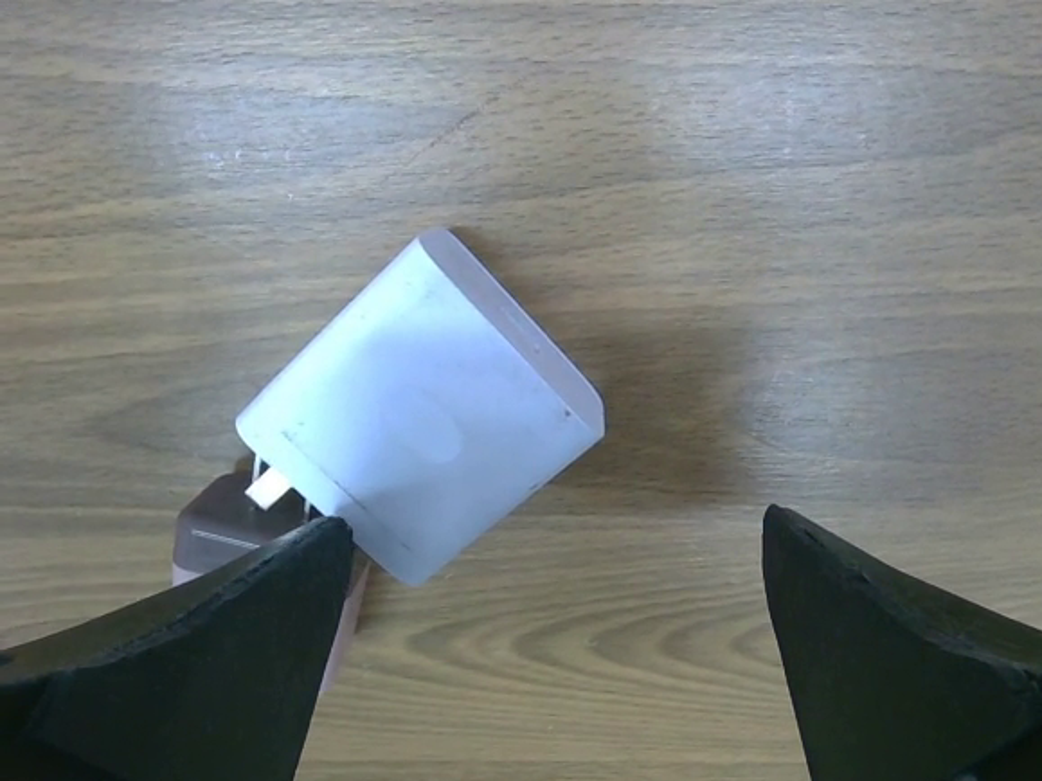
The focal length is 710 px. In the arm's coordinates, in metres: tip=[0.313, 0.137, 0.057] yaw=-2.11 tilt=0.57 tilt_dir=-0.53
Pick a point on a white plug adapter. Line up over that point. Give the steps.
White plug adapter: at (429, 409)
Going straight down, the gripper lands at: (559, 474)
Gap right in the picture ~ -0.024 m
Gap up in the picture ~ 0.026 m
Picture right, in the arm's axes = (cos(yaw), sin(yaw)) = (cos(-2.11), sin(-2.11)) = (-0.513, -0.858)
Picture up, in the arm's axes = (-sin(yaw), cos(yaw)) = (0.858, -0.513)
Move = gap right * picture right + gap up * picture up = -0.024 * (-0.513, -0.858) + 0.026 * (0.858, -0.513) = (0.035, 0.007) m
Goal = tip + move = (0.313, 0.137) + (0.035, 0.007) = (0.348, 0.144) m
Distance to move = sqrt(0.035**2 + 0.007**2) = 0.036 m
Lined up to begin with (within 0.02 m)? 0.036 >= 0.02, so no
